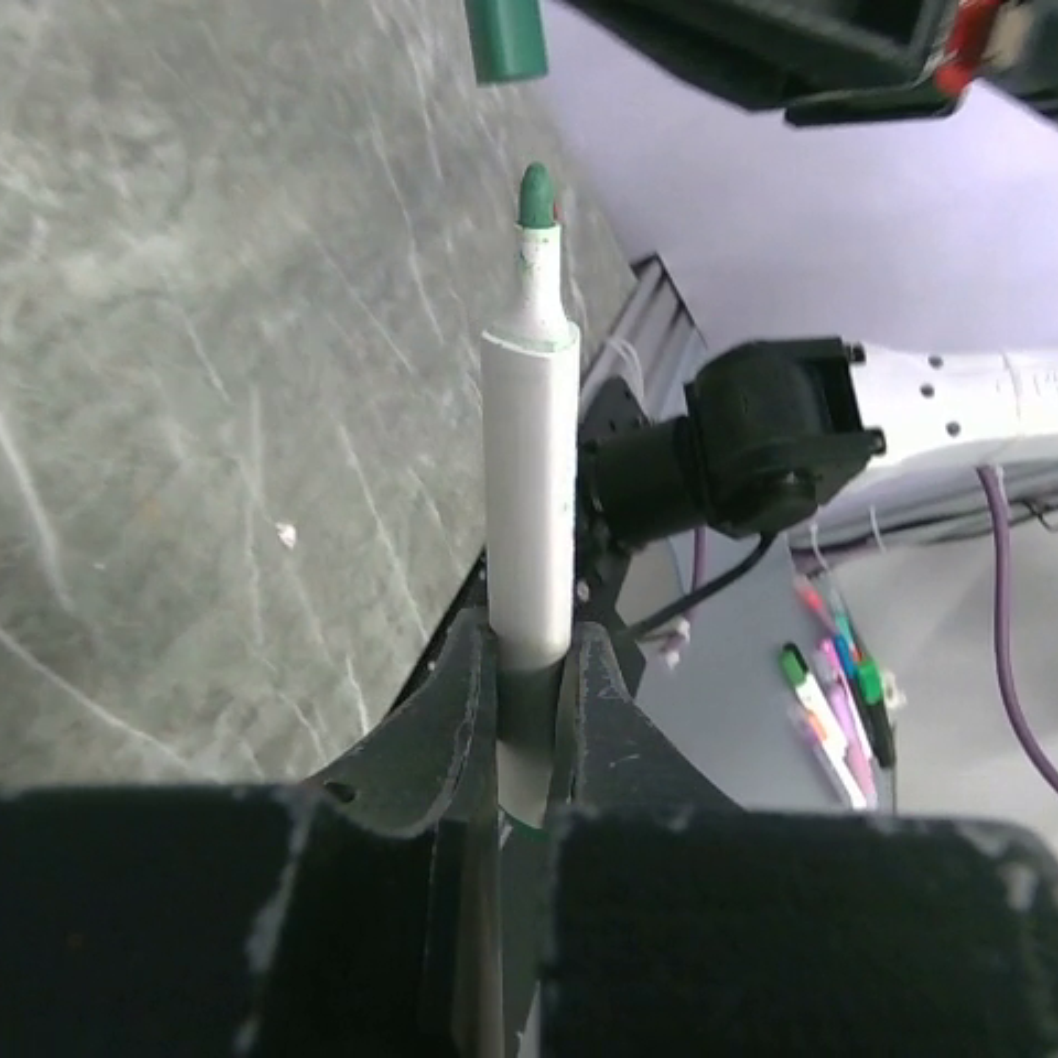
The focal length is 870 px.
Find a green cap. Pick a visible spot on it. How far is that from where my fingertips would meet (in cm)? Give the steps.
Where the fingertips would meet: at (546, 637), depth ≈ 14.9 cm
Green cap: at (508, 31), depth ≈ 14.2 cm
Ahead = object depth - fingertip depth = 14.2 - 14.9 = -0.7 cm
Right of the fingertips ≈ -0.6 cm
Down from the fingertips ≈ -10.1 cm
Distance = sqrt(ahead^2 + right^2 + down^2) = sqrt((-0.7)^2 + (-0.6)^2 + (-10.1)^2) = 10.1 cm
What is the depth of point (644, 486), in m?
0.45
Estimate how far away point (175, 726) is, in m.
0.25
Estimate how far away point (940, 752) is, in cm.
106.8
